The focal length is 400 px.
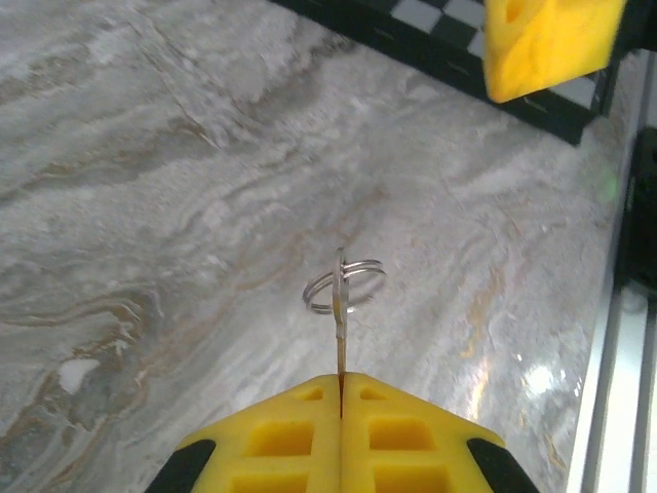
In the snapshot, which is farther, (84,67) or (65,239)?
(84,67)

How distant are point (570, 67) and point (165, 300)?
9.70 inches

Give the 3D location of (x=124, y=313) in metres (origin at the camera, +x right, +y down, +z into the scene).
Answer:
(-0.133, 0.042, 0.254)

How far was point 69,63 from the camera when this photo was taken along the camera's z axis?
0.343 metres

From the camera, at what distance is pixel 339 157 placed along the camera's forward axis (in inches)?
13.32

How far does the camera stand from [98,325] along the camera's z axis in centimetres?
24.8

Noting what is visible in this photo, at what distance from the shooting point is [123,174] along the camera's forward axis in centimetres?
30.1

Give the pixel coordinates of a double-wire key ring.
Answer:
(345, 282)

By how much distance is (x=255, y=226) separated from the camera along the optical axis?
29.7 cm

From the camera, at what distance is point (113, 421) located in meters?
0.226

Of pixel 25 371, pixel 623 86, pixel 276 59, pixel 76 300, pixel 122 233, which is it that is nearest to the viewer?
pixel 25 371

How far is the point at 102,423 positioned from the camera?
0.224 m

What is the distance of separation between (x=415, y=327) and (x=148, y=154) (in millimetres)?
240

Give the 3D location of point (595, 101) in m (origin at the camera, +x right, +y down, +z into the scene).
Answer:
(0.239, -0.133, 0.363)

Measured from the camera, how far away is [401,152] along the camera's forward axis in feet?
1.152

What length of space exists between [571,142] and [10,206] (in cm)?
47.3

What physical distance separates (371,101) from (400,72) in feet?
0.183

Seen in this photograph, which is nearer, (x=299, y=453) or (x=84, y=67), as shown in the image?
(x=299, y=453)
